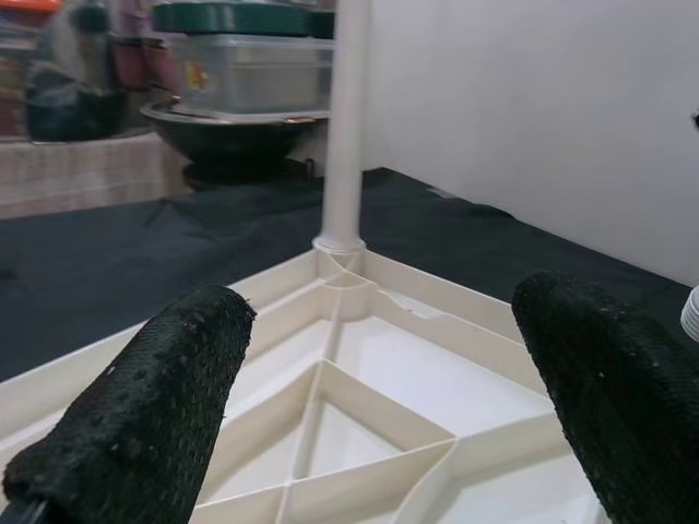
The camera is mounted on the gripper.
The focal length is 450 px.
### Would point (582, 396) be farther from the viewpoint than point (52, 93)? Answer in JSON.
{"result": false}

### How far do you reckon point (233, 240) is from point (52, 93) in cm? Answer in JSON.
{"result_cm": 70.4}

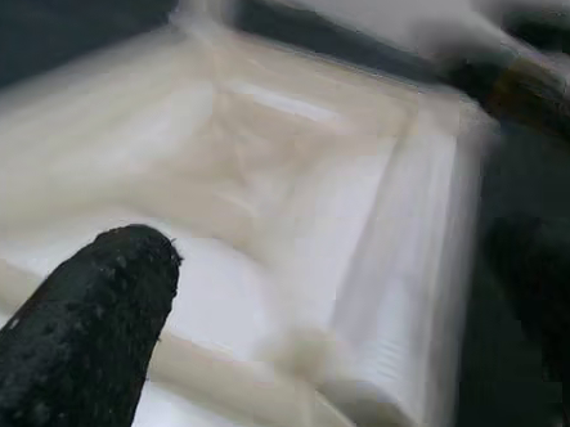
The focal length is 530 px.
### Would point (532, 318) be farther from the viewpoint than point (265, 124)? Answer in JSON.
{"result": false}

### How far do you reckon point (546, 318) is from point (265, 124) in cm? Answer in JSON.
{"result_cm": 42.5}

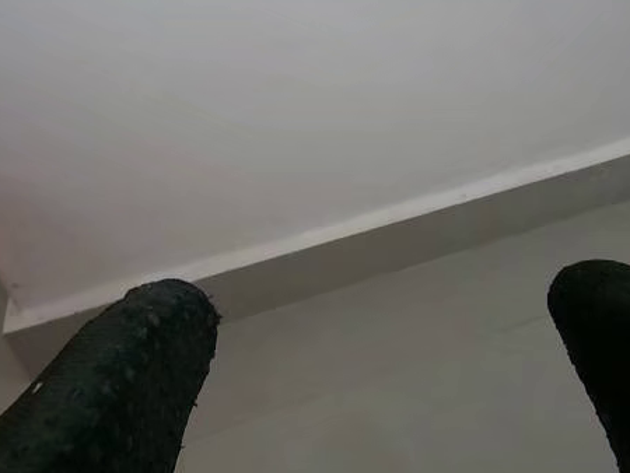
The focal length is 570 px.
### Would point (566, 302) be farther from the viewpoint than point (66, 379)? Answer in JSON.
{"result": true}

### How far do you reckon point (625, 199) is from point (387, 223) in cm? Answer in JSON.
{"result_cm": 38.5}

